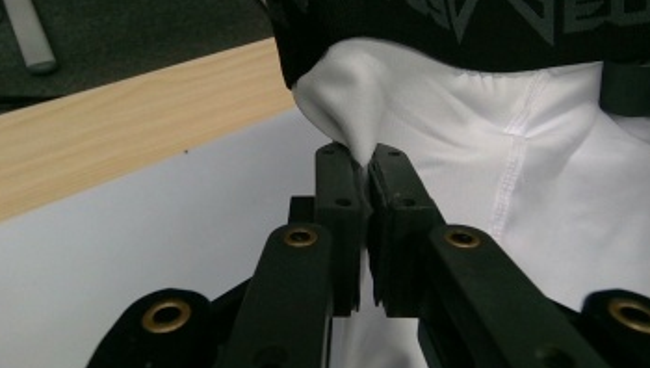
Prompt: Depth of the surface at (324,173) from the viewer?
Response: Roughly 3.8 inches.

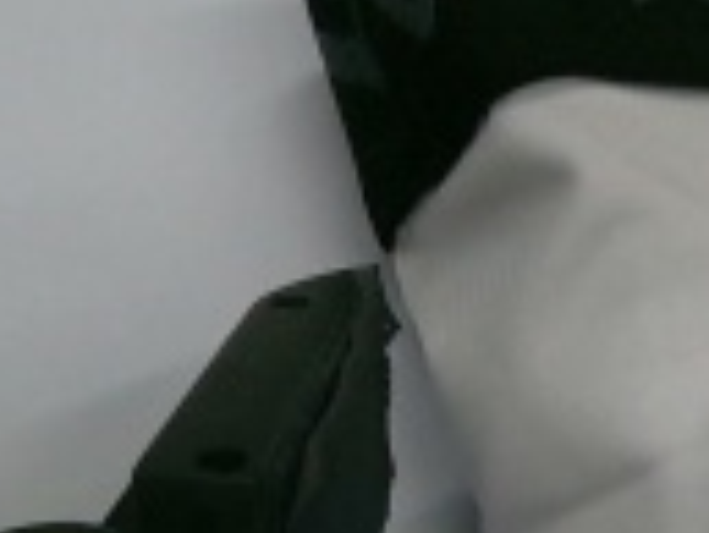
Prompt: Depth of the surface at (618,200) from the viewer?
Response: Roughly 4.1 inches.

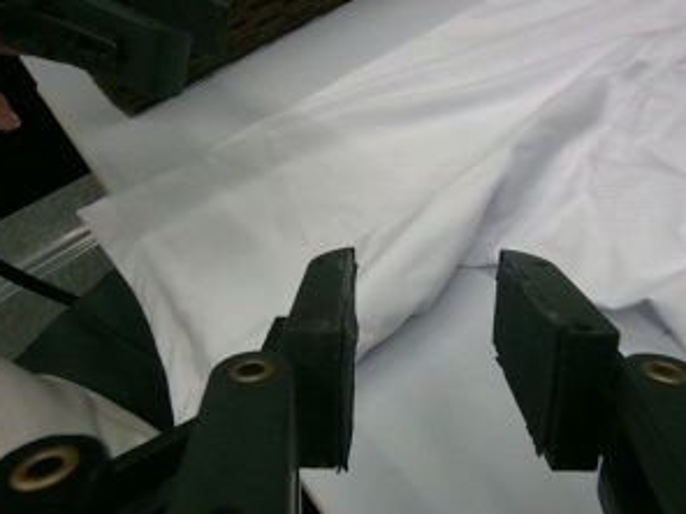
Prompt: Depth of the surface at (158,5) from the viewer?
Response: Roughly 8.3 inches.

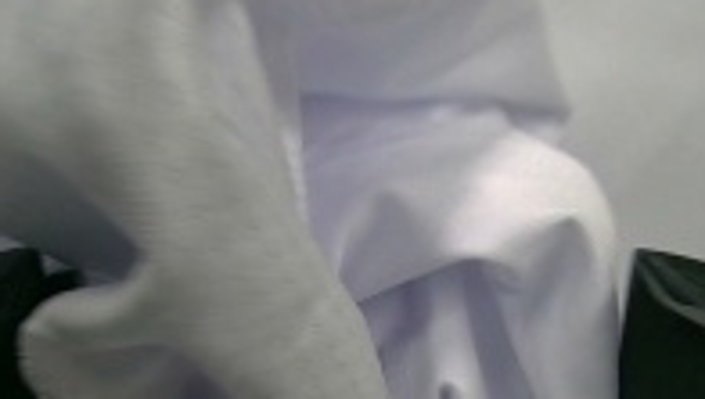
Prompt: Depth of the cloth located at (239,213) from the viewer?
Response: Roughly 2.6 inches.

